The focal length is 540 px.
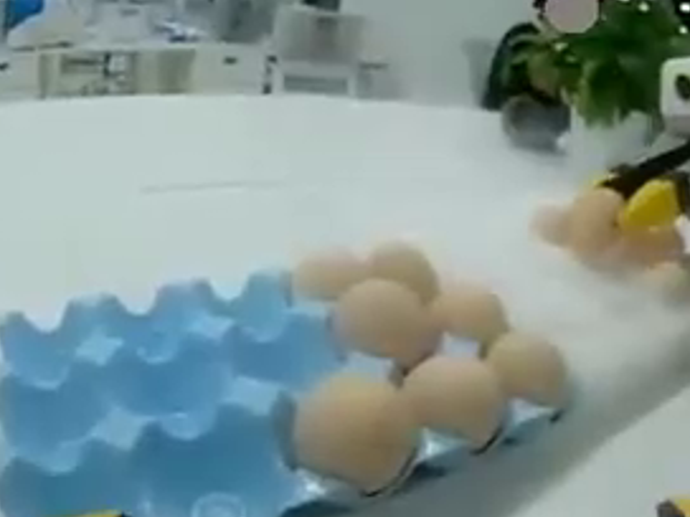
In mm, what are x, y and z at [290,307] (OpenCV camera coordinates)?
(-25, 22, 242)

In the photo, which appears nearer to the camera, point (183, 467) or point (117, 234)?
point (183, 467)

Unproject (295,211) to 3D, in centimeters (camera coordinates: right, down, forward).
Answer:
(-4.4, -4.2, 47.6)

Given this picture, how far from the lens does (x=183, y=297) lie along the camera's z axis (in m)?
0.248

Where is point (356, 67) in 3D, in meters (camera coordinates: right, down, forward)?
(0.056, -1.120, 3.018)

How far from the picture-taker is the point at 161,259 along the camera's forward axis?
0.356 metres

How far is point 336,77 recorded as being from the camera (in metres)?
2.970

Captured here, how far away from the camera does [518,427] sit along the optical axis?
195 mm

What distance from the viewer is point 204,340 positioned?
21.2 cm

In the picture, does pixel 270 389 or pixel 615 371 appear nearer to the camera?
pixel 270 389

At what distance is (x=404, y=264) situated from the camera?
0.902 feet

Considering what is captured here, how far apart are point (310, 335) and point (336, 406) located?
0.065 m

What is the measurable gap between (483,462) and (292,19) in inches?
117.16

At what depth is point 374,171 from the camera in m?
0.645

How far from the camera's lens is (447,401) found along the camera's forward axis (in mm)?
180

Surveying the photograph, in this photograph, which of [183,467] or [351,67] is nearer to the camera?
[183,467]

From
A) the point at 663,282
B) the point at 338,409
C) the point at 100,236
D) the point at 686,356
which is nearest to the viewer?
the point at 338,409

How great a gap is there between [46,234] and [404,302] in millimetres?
295

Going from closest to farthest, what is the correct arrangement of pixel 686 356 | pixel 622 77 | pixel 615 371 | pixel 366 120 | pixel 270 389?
pixel 270 389 < pixel 615 371 < pixel 686 356 < pixel 622 77 < pixel 366 120

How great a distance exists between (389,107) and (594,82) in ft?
1.709

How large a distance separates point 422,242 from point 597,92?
1.729 ft

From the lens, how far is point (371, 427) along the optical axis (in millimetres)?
158

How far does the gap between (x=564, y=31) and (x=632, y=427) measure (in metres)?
0.799
